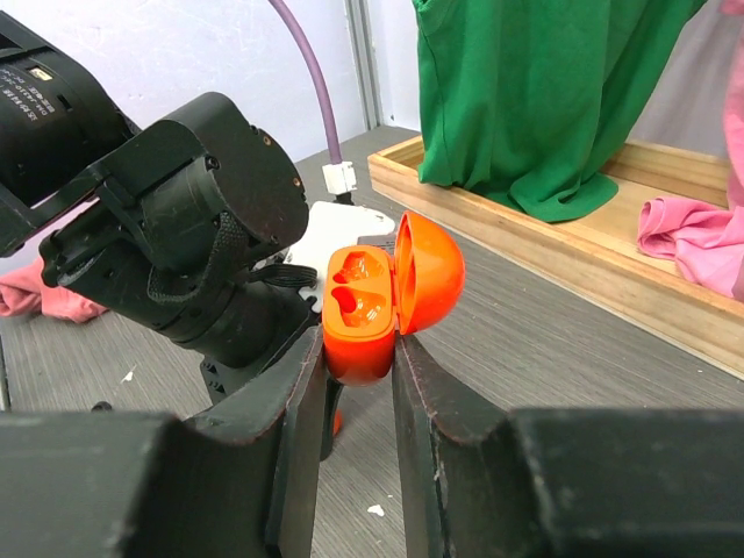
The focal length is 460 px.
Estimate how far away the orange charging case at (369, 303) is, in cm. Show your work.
True size ≈ 4.7 cm
Edges: (324, 349), (444, 230)
Size in the image = √((444 - 324)² + (349 - 230)²) = 169 px
Distance from the camera = focal length × true size / size in the image = 460 × 4.7 / 169 = 12.8 cm
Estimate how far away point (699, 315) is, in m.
0.329
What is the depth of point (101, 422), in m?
0.034
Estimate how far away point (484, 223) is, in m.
0.491
